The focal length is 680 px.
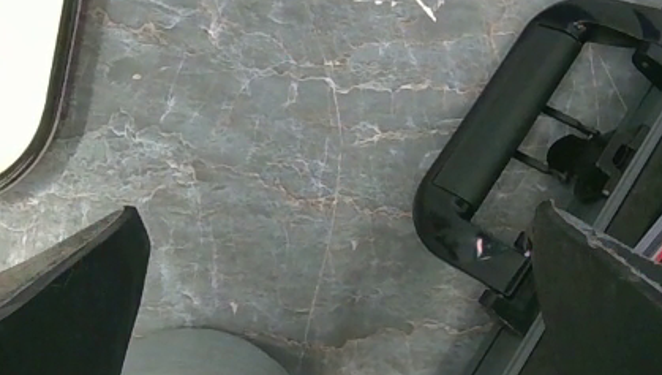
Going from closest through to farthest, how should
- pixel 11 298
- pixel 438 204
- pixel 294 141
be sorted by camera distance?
1. pixel 11 298
2. pixel 438 204
3. pixel 294 141

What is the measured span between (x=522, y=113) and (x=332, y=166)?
0.085 metres

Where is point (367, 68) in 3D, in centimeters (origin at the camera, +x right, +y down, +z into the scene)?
(1.7, -5.4, 30.9)

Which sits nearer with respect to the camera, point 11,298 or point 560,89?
point 11,298

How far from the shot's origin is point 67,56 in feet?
0.934

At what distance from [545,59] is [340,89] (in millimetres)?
91

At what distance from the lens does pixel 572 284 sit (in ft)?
0.406

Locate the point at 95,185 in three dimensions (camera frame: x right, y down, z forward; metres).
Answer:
(-0.101, -0.001, 0.296)

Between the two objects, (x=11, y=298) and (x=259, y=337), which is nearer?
(x=11, y=298)

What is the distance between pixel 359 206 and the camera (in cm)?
30.2

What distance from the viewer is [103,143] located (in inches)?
11.73

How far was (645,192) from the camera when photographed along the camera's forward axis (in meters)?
0.259

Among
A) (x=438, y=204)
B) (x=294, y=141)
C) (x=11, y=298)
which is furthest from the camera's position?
(x=294, y=141)

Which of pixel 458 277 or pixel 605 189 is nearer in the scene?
pixel 605 189

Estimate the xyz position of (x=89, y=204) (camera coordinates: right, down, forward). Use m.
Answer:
(-0.103, 0.007, 0.295)

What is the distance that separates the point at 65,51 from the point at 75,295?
20.1 centimetres

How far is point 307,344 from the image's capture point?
0.295 meters

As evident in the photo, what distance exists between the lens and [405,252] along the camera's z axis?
302 mm

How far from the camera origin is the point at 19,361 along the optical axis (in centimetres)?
9.4

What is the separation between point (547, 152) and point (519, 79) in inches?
1.35

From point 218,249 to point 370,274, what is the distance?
66 mm

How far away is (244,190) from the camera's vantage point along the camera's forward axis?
0.300 metres

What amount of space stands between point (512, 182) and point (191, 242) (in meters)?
0.143
